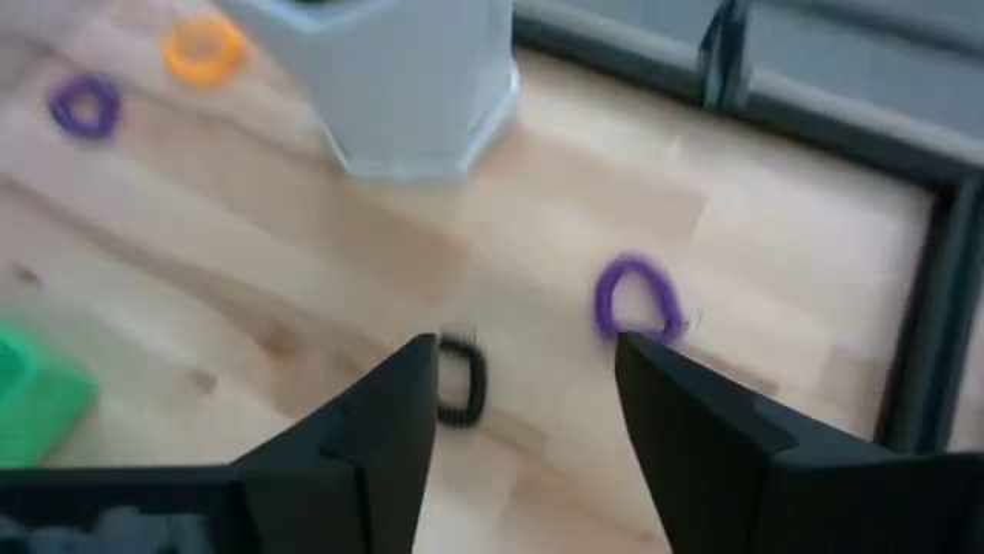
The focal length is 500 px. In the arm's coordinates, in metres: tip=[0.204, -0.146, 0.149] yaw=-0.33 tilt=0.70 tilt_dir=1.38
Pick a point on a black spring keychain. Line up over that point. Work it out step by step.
Black spring keychain: pixel (463, 417)
Spot straight below the gripper: (547, 410)
Offset right in the picture: about -0.044 m
Offset up in the picture: about -0.004 m
Picture right, in the arm's axes = (cos(yaw), sin(yaw)) = (cos(-0.33), sin(-0.33)) = (0.946, -0.324)
Picture up, in the arm's axes = (-sin(yaw), cos(yaw)) = (0.324, 0.946)
Move = offset right * picture right + offset up * picture up = -0.044 * (0.946, -0.324) + (-0.004) * (0.324, 0.946) = (-0.043, 0.010) m
New position = tip + move = (0.204, -0.146) + (-0.043, 0.010) = (0.161, -0.136) m
Length of the move = sqrt((-0.043)^2 + 0.010^2) = 0.044 m
Lined up before moving (within 0.02 m)? 0.044 >= 0.02, so no
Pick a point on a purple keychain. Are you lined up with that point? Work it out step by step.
Purple keychain: pixel (631, 262)
Spot straight below the gripper: (547, 410)
Offset right in the picture: about 0.050 m
Offset up in the picture: about 0.082 m
Picture right, in the arm's axes = (cos(yaw), sin(yaw)) = (cos(-0.33), sin(-0.33)) = (0.946, -0.324)
Picture up, in the arm's axes = (-sin(yaw), cos(yaw)) = (0.324, 0.946)
Move = offset right * picture right + offset up * picture up = 0.050 * (0.946, -0.324) + 0.082 * (0.324, 0.946) = (0.074, 0.061) m
New position = tip + move = (0.204, -0.146) + (0.074, 0.061) = (0.278, -0.085) m
Length of the move = sqrt(0.074^2 + 0.061^2) = 0.096 m
Lined up (within 0.02 m)? 0.096 >= 0.02, so no
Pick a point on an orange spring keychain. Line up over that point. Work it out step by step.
Orange spring keychain: pixel (206, 43)
Spot straight below the gripper: (547, 410)
Offset right in the picture: about -0.234 m
Offset up in the picture: about 0.255 m
Picture right, in the arm's axes = (cos(yaw), sin(yaw)) = (cos(-0.33), sin(-0.33)) = (0.946, -0.324)
Picture up, in the arm's axes = (-sin(yaw), cos(yaw)) = (0.324, 0.946)
Move = offset right * picture right + offset up * picture up = -0.234 * (0.946, -0.324) + 0.255 * (0.324, 0.946) = (-0.139, 0.317) m
New position = tip + move = (0.204, -0.146) + (-0.139, 0.317) = (0.065, 0.171) m
Length of the move = sqrt((-0.139)^2 + 0.317^2) = 0.346 m
Lined up before moving (within 0.02 m)? 0.346 >= 0.02, so no
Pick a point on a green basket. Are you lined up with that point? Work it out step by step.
Green basket: pixel (49, 393)
Spot straight below the gripper: (547, 410)
Offset right in the picture: about -0.247 m
Offset up in the picture: about 0.006 m
Picture right, in the arm's axes = (cos(yaw), sin(yaw)) = (cos(-0.33), sin(-0.33)) = (0.946, -0.324)
Picture up, in the arm's axes = (-sin(yaw), cos(yaw)) = (0.324, 0.946)
Move = offset right * picture right + offset up * picture up = -0.247 * (0.946, -0.324) + 0.006 * (0.324, 0.946) = (-0.232, 0.086) m
New position = tip + move = (0.204, -0.146) + (-0.232, 0.086) = (-0.028, -0.060) m
Length of the move = sqrt((-0.232)^2 + 0.086^2) = 0.247 m
Lined up (within 0.02 m)? 0.247 >= 0.02, so no
